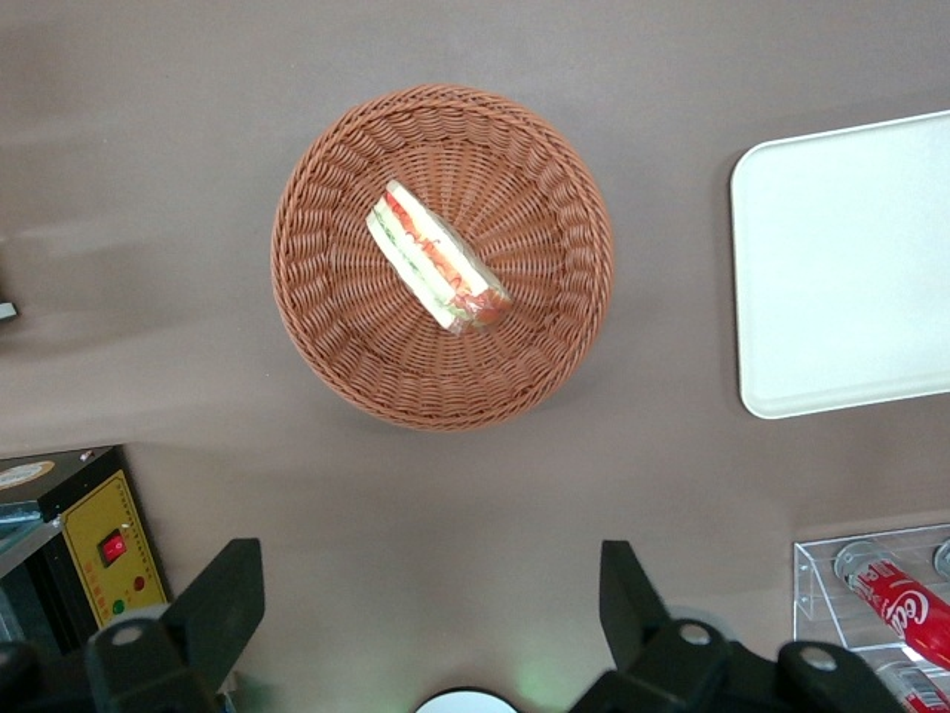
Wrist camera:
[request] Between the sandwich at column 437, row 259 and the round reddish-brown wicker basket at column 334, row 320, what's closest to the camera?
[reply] sandwich
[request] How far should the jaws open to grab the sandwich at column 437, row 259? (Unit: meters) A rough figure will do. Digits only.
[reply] 0.06
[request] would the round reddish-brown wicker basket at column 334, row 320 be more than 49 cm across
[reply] No
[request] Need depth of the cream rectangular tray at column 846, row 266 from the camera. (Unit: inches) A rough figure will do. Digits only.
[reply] 21
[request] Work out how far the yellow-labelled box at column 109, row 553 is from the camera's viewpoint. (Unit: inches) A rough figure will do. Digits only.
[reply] 22
